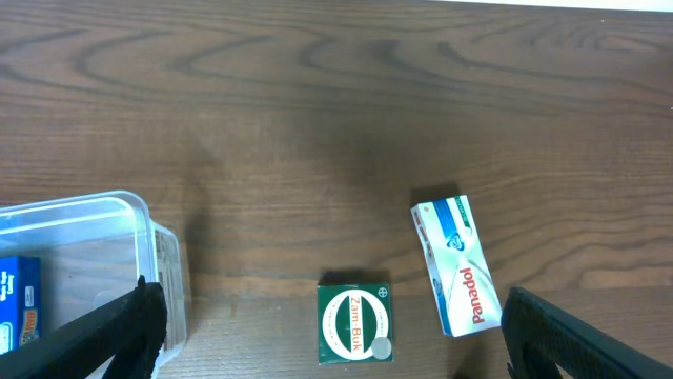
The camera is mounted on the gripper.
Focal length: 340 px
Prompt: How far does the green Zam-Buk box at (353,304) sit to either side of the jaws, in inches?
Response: 0.6 in to the right

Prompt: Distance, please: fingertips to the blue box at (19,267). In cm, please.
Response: 30.8 cm

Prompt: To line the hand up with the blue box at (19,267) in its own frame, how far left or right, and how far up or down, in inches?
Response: 9.9 in to the left, then 3.9 in down

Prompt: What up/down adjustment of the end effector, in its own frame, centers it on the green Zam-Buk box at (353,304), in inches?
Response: 5.5 in down

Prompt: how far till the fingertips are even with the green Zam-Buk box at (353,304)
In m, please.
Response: 0.151 m

